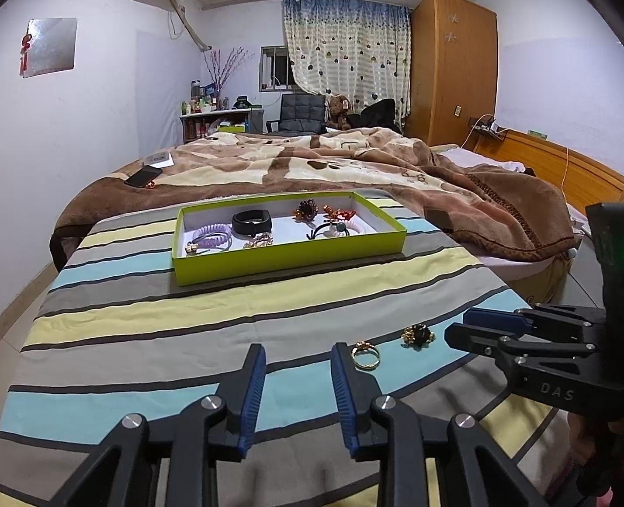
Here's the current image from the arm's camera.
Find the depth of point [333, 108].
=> 232.6 cm.
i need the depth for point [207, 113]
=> 221.5 cm.
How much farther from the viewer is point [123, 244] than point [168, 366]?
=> 15.4 cm.
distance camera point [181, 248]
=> 30.6 cm.
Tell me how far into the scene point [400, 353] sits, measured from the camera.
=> 19.9 cm.
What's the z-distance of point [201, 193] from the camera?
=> 65.3 cm.
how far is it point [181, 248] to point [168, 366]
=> 17.4 cm.
